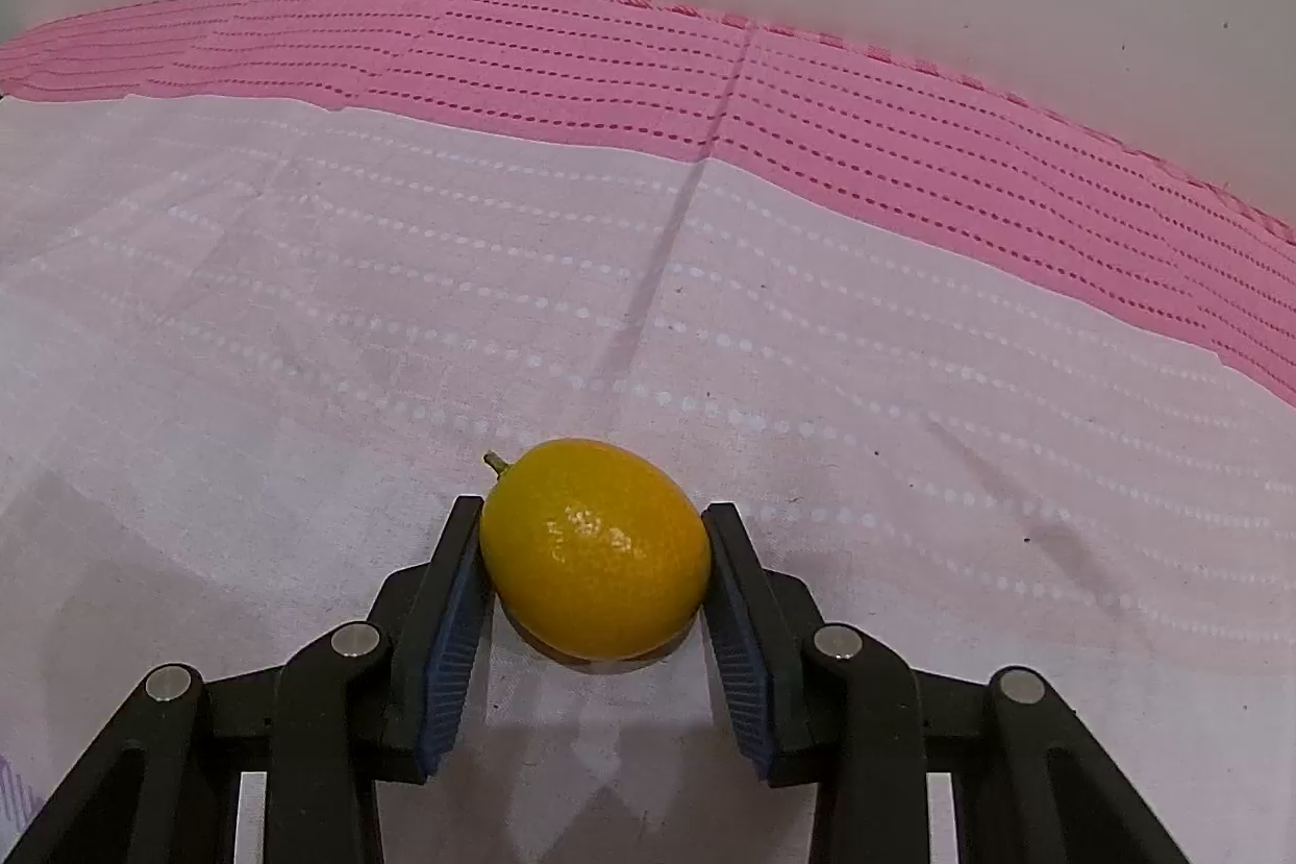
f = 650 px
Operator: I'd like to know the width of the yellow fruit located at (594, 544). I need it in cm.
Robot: about 3.7 cm
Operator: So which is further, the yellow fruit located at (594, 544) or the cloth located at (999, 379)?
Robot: the cloth
